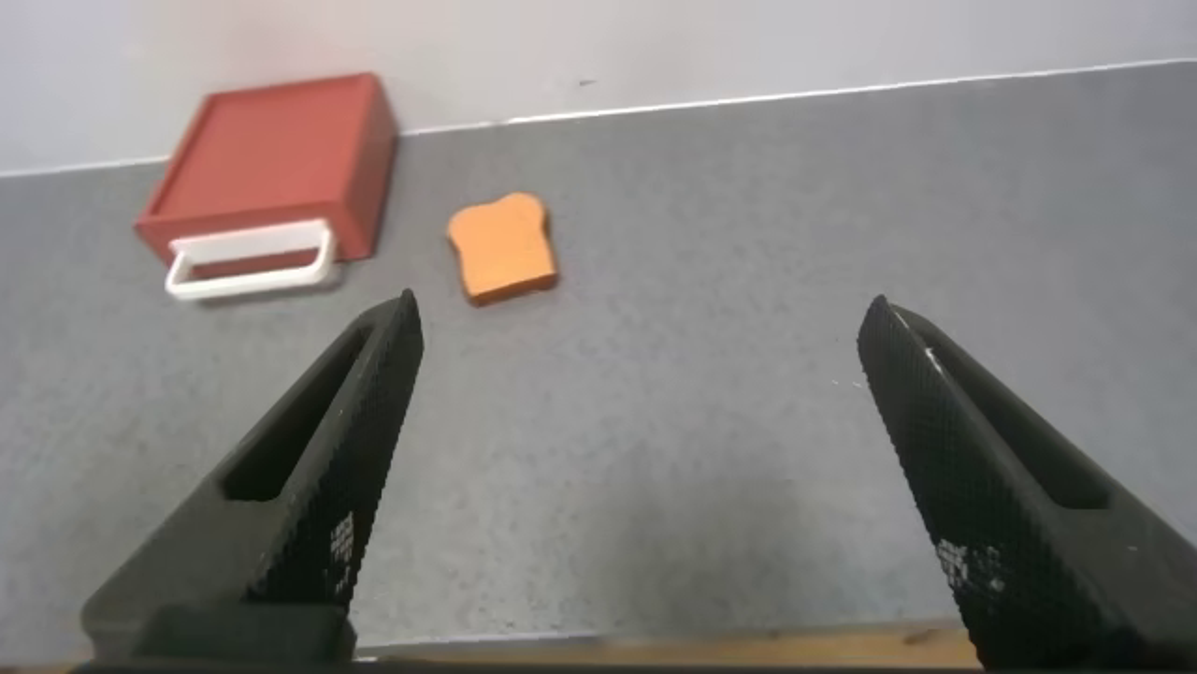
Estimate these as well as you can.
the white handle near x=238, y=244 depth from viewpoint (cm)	56.2
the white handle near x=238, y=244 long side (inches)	6.1
